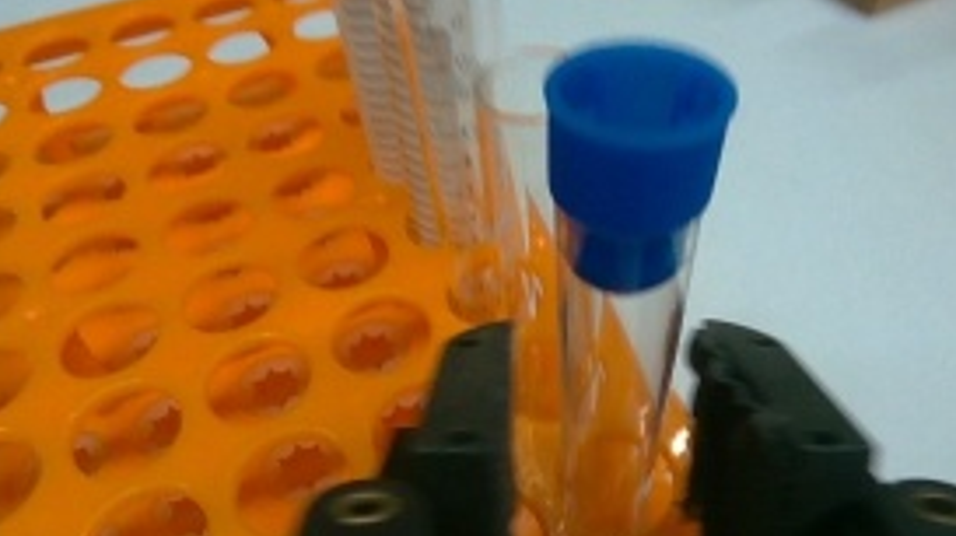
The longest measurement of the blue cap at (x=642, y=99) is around 2.0 centimetres.
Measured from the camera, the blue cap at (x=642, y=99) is 6.0 centimetres away.
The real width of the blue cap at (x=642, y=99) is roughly 1.3 centimetres.
